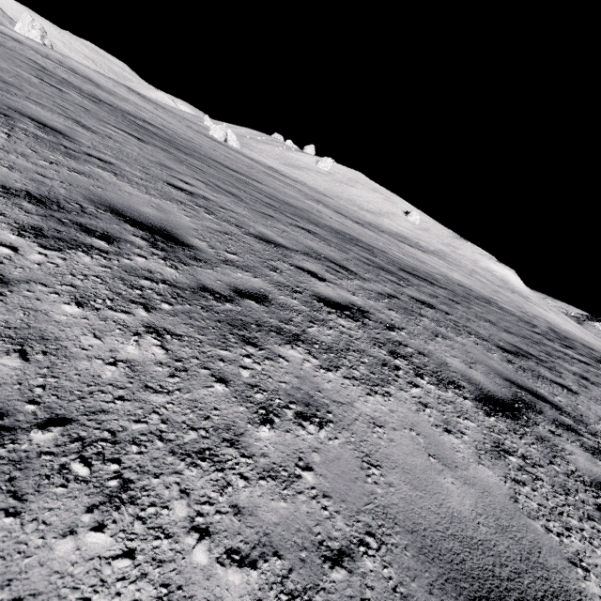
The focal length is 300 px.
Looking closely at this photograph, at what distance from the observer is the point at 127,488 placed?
1008mm

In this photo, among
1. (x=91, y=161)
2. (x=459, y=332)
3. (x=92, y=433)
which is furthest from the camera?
(x=459, y=332)

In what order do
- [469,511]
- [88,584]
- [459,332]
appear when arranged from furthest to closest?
1. [459,332]
2. [469,511]
3. [88,584]

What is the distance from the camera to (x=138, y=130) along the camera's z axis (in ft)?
41.1

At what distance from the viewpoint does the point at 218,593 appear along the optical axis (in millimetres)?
882

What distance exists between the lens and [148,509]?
0.98m

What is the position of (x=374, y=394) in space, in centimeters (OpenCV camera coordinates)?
(57, 73, 233)

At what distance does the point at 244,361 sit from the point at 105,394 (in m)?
0.81

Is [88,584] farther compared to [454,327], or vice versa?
[454,327]

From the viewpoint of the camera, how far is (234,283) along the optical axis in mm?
2990

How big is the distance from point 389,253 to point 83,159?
49.2 feet

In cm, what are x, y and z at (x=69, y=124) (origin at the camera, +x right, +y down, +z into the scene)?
(-492, -376, 642)

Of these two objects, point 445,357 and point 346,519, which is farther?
point 445,357

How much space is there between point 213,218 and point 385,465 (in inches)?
176

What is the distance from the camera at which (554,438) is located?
332cm

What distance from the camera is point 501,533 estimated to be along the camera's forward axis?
1.65 metres

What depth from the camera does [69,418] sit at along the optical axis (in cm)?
112

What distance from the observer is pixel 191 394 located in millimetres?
1486

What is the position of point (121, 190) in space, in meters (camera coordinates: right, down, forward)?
(-2.36, -1.46, 3.97)

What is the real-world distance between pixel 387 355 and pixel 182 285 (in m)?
2.15

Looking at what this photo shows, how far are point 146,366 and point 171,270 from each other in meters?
1.26

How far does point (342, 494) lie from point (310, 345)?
51.0 inches
